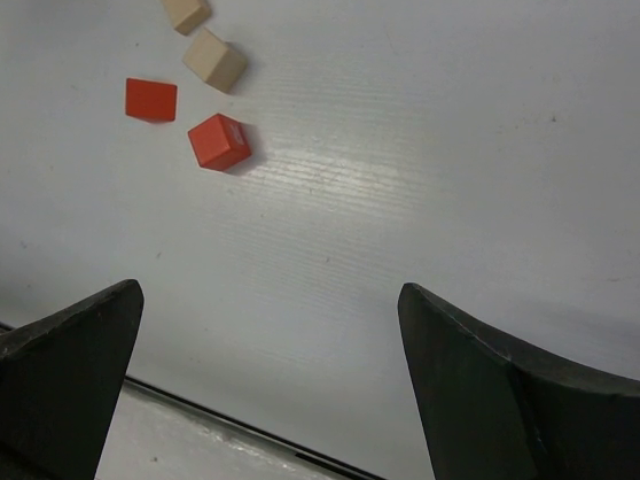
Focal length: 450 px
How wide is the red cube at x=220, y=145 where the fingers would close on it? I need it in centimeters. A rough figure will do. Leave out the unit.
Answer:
4
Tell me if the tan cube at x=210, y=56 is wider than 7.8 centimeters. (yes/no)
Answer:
no
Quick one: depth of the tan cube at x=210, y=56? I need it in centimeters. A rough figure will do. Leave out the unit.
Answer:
32
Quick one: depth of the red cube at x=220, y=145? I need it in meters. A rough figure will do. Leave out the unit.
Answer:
0.31
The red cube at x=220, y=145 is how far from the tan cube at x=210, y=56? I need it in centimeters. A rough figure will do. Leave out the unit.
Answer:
6
